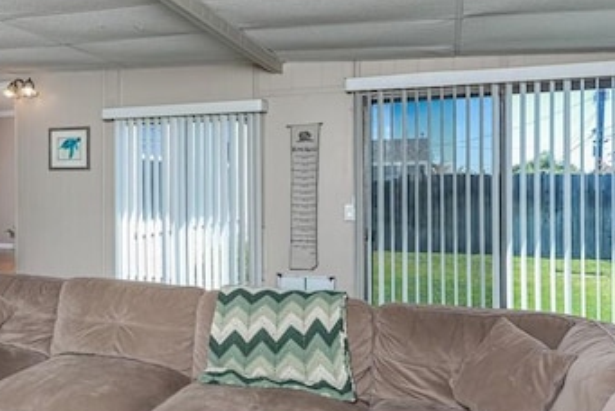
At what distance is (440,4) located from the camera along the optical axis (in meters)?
3.22

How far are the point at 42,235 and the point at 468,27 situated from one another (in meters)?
4.04

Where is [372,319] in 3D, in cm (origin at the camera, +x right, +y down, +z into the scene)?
(28, 52, 265)

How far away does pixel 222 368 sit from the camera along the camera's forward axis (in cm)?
258

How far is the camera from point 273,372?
8.30 feet

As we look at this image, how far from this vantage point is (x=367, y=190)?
4.55 meters

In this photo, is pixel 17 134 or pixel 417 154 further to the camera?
pixel 17 134

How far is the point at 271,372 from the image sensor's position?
2534 millimetres

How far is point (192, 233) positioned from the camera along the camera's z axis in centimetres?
483

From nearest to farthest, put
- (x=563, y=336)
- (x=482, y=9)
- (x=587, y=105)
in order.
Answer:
(x=563, y=336) < (x=482, y=9) < (x=587, y=105)

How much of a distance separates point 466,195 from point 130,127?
9.35 ft

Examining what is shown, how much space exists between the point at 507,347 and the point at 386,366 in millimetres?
508

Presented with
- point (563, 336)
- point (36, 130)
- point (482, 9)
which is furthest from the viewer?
point (36, 130)

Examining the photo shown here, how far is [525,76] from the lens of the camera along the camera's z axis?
4219 millimetres

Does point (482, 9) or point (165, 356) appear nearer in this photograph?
point (165, 356)

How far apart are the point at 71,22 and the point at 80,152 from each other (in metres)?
1.86

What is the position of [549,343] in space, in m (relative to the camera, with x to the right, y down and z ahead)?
(0.98, 0.57, 2.50)

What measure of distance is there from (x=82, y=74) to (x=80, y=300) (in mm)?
2848

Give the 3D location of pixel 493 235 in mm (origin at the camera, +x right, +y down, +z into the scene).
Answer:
(1301, 217, 4305)

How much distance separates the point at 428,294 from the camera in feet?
14.4

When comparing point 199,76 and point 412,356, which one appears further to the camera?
point 199,76

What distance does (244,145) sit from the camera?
4.74 meters

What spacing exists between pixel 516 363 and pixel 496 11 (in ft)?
6.57
